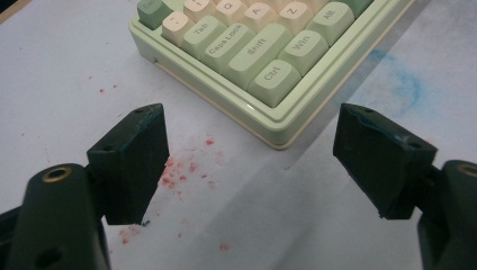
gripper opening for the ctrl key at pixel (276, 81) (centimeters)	2.2
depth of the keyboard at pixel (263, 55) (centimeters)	12.6
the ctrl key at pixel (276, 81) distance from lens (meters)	0.117
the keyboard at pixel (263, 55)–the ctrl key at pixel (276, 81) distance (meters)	0.018
